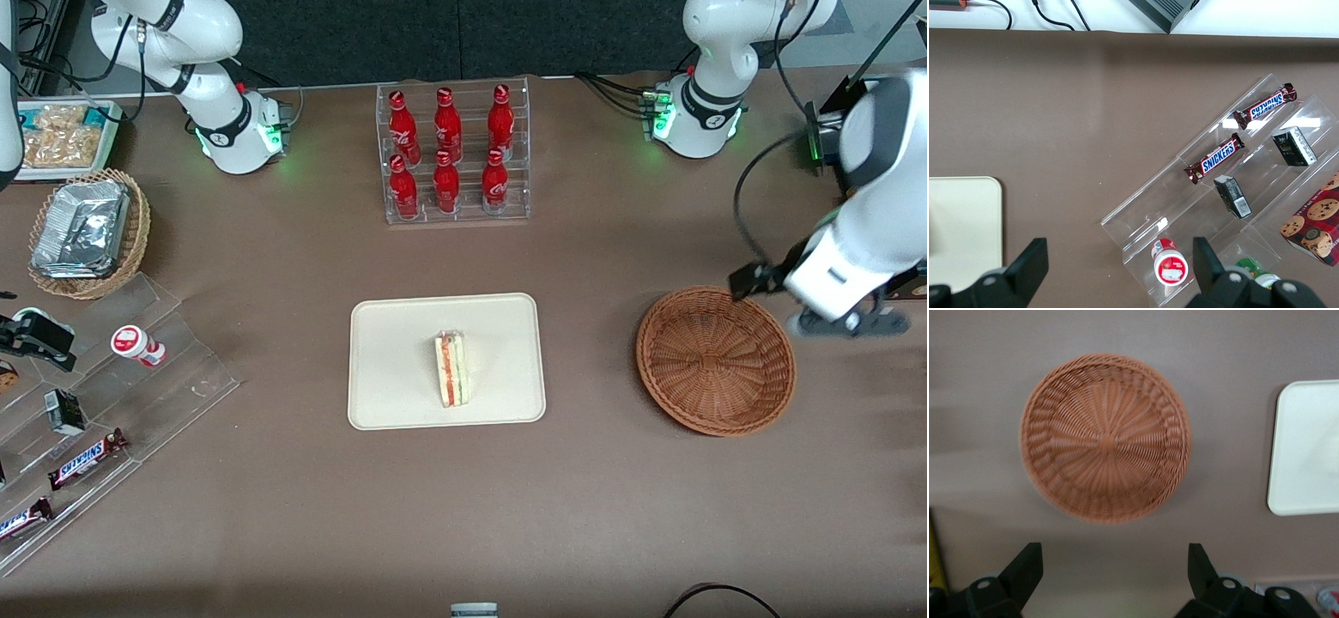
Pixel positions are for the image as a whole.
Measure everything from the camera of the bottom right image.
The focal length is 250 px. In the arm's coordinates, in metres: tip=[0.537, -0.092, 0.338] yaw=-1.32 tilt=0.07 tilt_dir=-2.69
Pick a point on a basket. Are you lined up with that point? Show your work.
Basket: pixel (1105, 438)
Spot straight below the gripper: (1125, 455)
Offset right in the image ≈ -0.038 m
Offset up in the image ≈ 0.033 m
Image right, in the arm's axes = (cos(yaw), sin(yaw)) = (cos(-1.32), sin(-1.32)) = (0.248, -0.969)
Image up, in the arm's axes = (-sin(yaw), cos(yaw)) = (0.969, 0.248)
Move = offset right × image right + offset up × image up = -0.038 × (0.248, -0.969) + 0.033 × (0.969, 0.248) = (0.023, 0.045) m
Goal = tip + move = (0.537, -0.092) + (0.023, 0.045) = (0.560, -0.047) m
Distance to move = √(0.023² + 0.045²) = 0.051 m
Lined up (within 0.02 m)? 0.051 ≥ 0.02, so no
